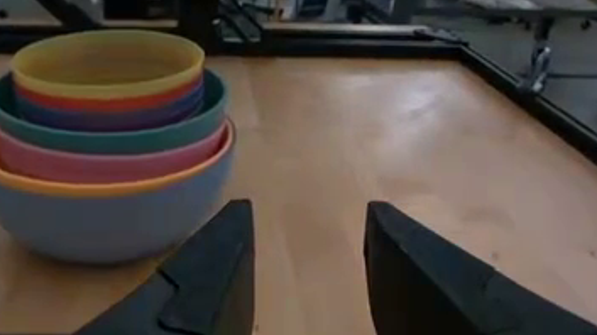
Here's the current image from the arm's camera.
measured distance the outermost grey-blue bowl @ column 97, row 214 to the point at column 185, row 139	0.064m
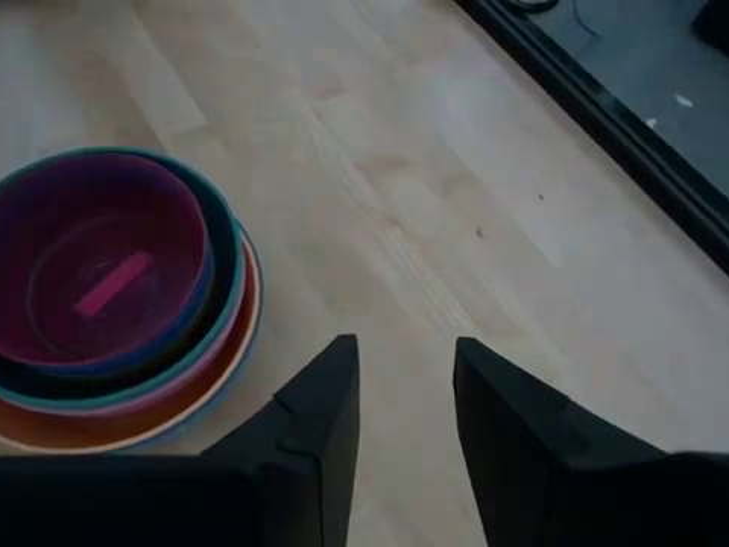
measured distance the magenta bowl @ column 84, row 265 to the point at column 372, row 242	0.205m
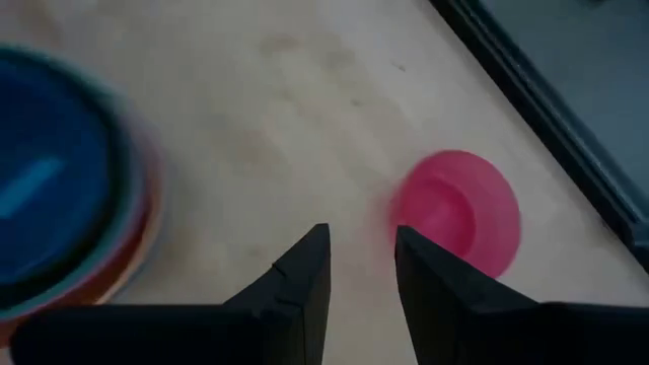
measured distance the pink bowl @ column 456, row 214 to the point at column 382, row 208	0.079m
